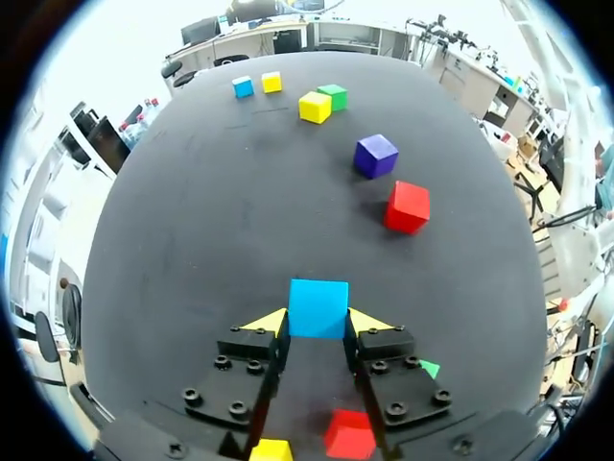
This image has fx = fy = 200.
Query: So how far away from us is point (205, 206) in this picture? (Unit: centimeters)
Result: I'd say 18.5 cm.
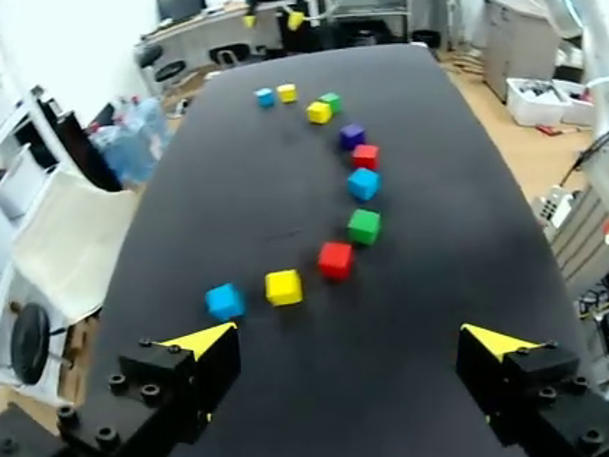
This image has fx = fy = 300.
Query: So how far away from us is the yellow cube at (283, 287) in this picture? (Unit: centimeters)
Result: I'd say 34.3 cm.
